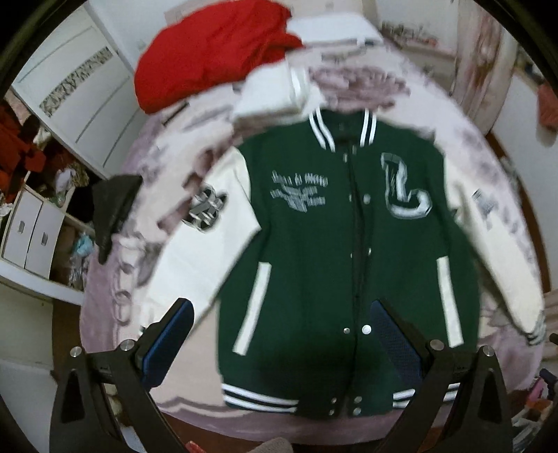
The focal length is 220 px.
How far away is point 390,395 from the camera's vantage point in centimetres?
22.0

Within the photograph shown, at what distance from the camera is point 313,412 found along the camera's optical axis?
0.235 meters

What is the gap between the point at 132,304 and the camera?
1.419 feet

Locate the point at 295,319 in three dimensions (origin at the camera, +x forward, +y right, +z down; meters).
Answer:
(0.295, 0.021, 0.121)

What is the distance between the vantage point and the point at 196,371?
0.296 metres

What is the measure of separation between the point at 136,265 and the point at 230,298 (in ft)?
1.077

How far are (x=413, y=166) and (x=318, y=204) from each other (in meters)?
0.217

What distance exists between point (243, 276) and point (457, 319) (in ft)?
1.177

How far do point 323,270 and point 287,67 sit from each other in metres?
0.612

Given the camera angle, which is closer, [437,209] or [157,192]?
[437,209]

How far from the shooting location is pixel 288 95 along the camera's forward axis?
1.576ft

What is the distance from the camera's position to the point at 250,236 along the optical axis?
36.8 centimetres

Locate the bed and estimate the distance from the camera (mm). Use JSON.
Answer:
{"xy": [146, 195], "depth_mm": 573}

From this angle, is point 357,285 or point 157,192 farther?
point 157,192

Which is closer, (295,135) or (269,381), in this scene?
(269,381)

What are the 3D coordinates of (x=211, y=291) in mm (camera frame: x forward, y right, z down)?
(347, -119, 96)

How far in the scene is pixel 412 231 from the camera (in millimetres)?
310

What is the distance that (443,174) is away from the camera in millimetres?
325

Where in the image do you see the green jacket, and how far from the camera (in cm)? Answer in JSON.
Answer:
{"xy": [314, 244], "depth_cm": 34.3}
